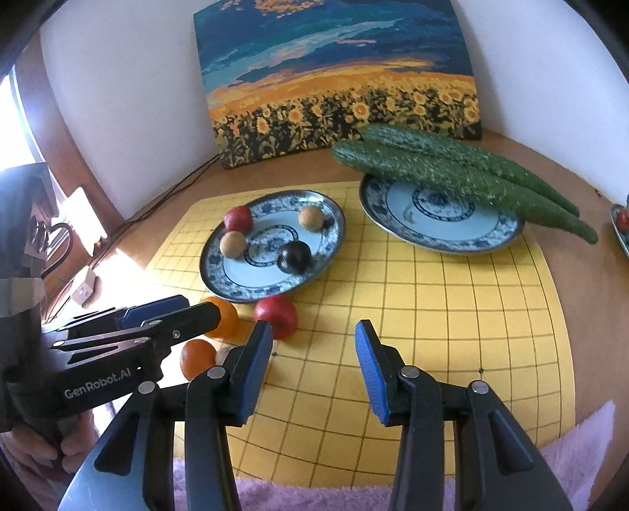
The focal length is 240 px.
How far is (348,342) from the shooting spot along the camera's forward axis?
0.16 m

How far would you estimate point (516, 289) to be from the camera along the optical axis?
0.14 meters

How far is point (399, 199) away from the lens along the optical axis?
23.2 centimetres

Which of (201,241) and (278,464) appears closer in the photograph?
(278,464)

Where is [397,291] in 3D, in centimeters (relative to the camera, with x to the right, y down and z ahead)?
(6.1, 2.1, 17.2)

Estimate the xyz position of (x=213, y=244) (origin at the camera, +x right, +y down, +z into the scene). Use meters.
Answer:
(-0.111, -0.020, 0.245)

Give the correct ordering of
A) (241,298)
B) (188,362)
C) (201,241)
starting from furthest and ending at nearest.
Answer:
(201,241) → (241,298) → (188,362)

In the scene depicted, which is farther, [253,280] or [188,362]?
[253,280]

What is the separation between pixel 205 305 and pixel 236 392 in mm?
87

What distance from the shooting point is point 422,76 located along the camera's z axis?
0.923 ft

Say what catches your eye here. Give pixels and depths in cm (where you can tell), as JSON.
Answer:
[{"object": "red apple", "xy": [276, 315], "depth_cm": 15.2}, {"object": "fluffy pink cloth", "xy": [570, 452]}, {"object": "sunflower painting", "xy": [338, 79], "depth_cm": 31.2}, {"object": "blue-patterned plate", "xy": [220, 285], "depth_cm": 20.5}]

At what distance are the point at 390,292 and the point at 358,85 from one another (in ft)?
1.13

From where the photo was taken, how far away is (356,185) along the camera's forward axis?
0.900ft

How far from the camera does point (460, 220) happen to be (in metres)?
0.20

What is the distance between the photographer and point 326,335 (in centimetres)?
16.3

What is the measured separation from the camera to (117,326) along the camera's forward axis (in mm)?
125

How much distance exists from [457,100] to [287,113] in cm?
29.8

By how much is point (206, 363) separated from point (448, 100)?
479mm
